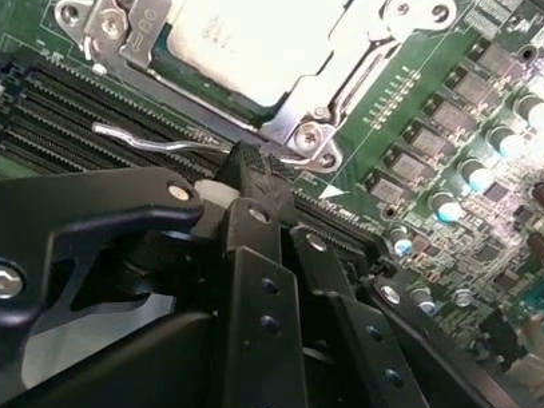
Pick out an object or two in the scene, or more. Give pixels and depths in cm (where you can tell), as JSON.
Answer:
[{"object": "thin wire locking lever", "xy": [174, 146]}, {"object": "silvery square cpu", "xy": [253, 10], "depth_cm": 14.9}, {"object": "dark-metal cpu cover", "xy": [380, 16], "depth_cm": 15.8}]

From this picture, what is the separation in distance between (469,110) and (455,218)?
0.037m

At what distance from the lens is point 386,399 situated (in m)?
0.079

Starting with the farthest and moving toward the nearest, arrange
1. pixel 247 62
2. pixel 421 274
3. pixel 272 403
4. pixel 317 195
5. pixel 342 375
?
pixel 421 274 > pixel 317 195 > pixel 247 62 > pixel 342 375 > pixel 272 403

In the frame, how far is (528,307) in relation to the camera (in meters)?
0.221

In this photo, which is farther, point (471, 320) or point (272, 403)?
point (471, 320)

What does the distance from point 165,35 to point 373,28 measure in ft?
0.201

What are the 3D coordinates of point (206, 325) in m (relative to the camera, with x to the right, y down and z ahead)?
(-0.011, 0.020, 0.085)

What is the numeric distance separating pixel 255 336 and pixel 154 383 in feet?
0.055

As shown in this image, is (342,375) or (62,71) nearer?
(342,375)

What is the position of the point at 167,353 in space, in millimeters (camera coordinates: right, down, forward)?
(-15, 22, 75)

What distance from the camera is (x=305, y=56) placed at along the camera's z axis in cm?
15.8

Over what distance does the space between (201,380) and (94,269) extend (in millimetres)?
41

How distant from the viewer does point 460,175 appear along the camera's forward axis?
190mm

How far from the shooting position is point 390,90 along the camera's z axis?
0.567 ft

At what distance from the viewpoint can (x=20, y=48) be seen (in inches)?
6.01

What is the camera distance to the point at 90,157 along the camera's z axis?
174 mm

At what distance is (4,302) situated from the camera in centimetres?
6.4
